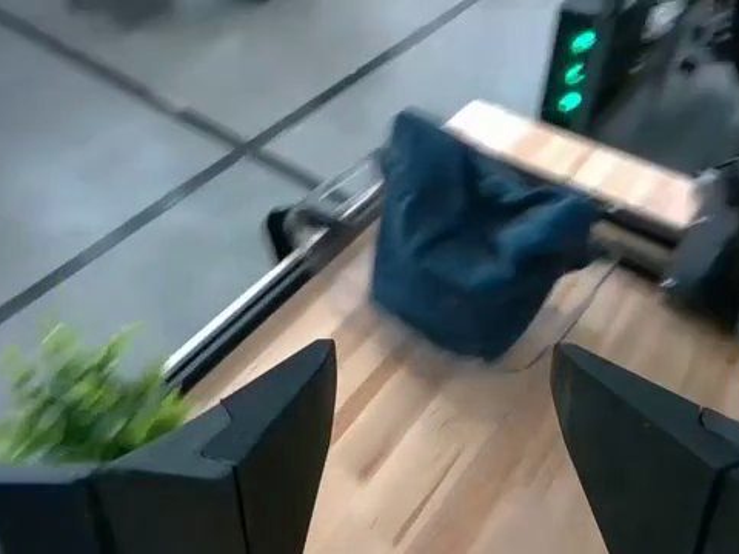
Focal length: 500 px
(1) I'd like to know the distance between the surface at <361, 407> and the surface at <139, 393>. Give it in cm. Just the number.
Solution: 18.7
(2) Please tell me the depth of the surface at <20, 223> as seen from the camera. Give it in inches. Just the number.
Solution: 78.2
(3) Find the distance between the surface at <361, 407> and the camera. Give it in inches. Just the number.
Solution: 17.6
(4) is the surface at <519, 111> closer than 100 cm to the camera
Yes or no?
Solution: No
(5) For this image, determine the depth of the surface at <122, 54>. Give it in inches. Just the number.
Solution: 111.8
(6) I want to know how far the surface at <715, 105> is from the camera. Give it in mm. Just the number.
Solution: 1956
